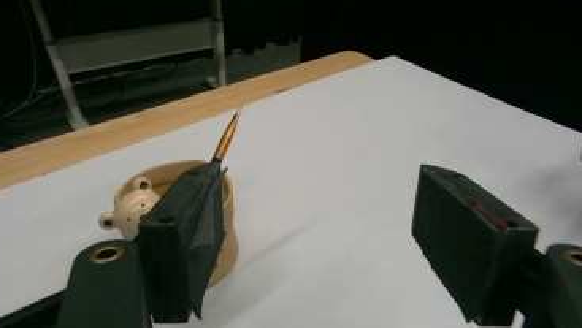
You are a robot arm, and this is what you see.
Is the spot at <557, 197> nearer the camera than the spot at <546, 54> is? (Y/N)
Y.
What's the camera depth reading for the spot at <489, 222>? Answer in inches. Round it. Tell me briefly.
Maybe 3 in.
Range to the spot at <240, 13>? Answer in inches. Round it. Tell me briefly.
That's 86 in.
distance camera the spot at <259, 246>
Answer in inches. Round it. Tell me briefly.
About 12 in.
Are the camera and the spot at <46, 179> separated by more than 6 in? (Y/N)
Y.
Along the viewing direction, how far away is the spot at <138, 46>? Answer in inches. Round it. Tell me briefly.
Roughly 62 in.
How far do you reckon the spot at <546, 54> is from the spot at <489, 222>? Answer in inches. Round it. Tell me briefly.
approx 36 in
